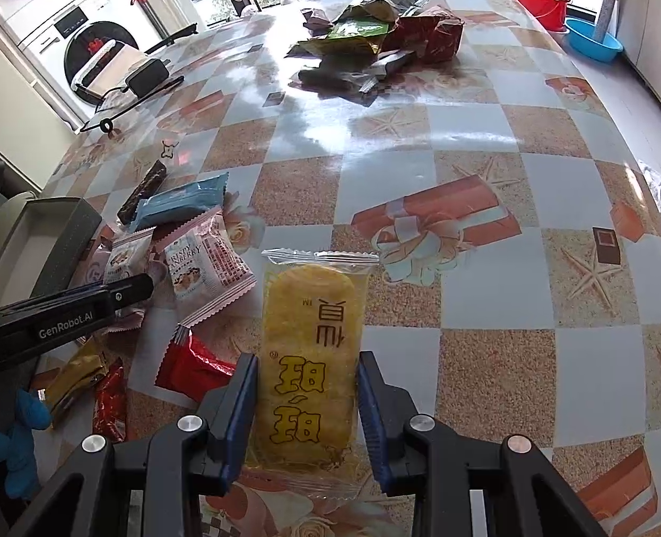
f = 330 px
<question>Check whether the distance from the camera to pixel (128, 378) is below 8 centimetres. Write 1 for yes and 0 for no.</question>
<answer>0</answer>
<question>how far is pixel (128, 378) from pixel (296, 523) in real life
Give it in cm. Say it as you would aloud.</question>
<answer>fifteen centimetres</answer>
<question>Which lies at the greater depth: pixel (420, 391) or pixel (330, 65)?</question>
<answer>pixel (330, 65)</answer>
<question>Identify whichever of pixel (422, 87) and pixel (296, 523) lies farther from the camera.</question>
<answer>pixel (422, 87)</answer>
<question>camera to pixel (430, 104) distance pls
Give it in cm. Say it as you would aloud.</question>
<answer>twenty-four centimetres</answer>
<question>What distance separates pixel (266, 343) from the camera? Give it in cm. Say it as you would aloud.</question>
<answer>ten centimetres</answer>
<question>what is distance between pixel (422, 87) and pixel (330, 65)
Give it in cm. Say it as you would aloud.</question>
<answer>eleven centimetres</answer>
